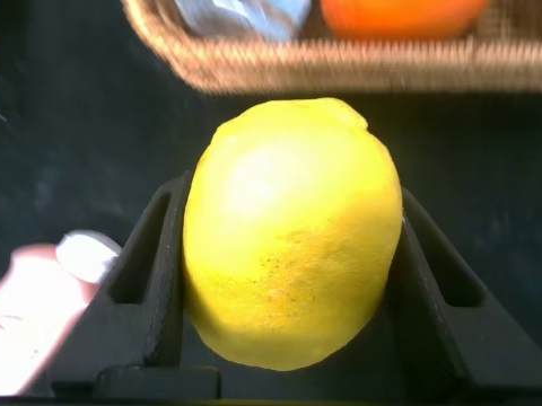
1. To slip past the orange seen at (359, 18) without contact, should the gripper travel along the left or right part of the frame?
left
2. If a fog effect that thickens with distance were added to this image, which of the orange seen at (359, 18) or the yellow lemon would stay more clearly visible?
the yellow lemon
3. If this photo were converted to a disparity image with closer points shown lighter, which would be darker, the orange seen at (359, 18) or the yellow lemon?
the orange
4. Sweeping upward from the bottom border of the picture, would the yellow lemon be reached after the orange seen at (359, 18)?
no
